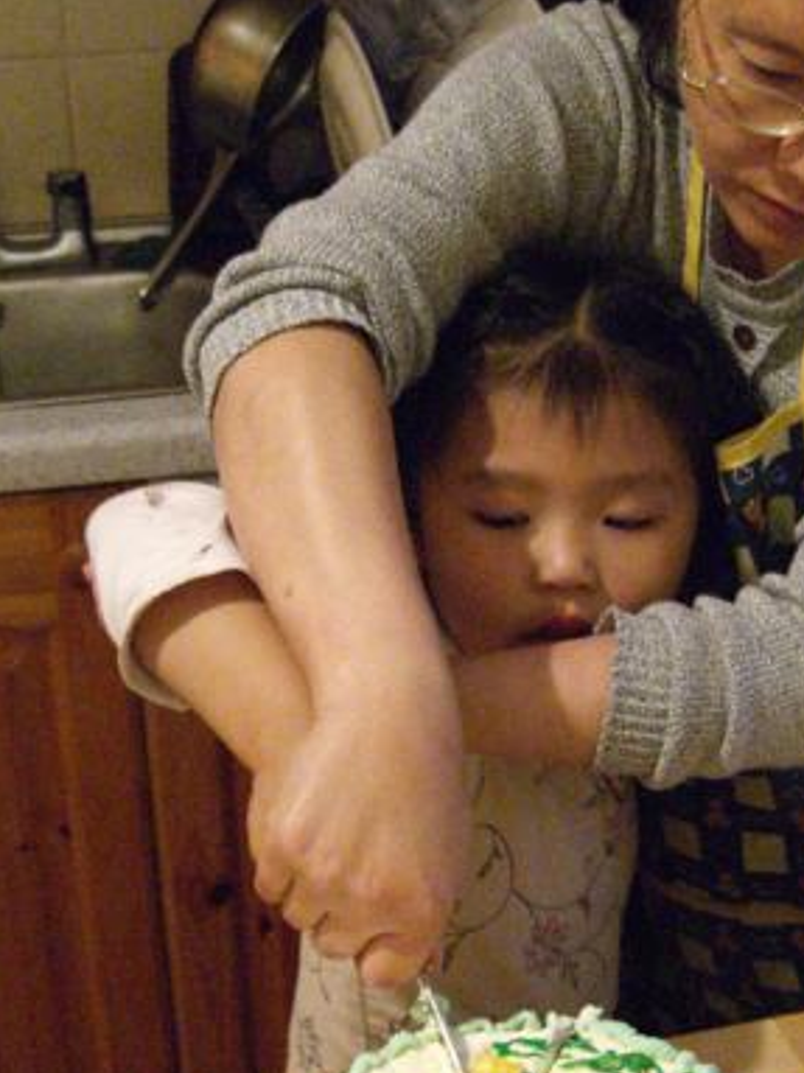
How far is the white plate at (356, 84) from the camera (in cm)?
185.6
